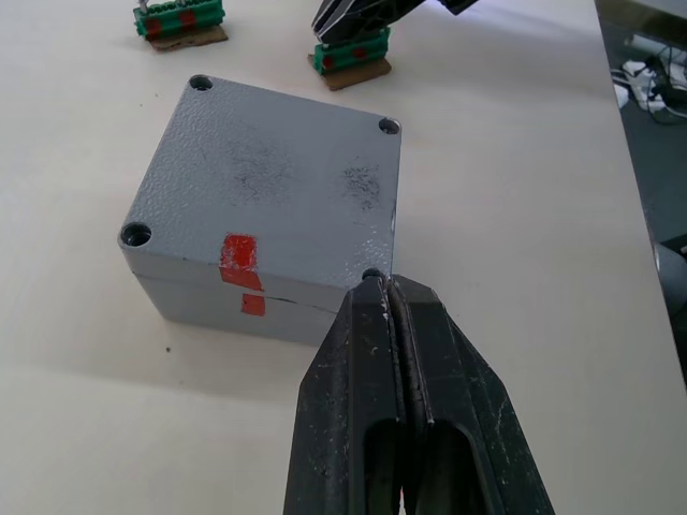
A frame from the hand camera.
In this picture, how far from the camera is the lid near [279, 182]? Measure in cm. About 12.7 centimetres from the camera.
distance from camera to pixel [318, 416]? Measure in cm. Approximately 6.0 centimetres.
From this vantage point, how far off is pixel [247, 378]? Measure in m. Estimated at 0.151 metres.
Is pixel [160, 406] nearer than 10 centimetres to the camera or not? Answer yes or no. No
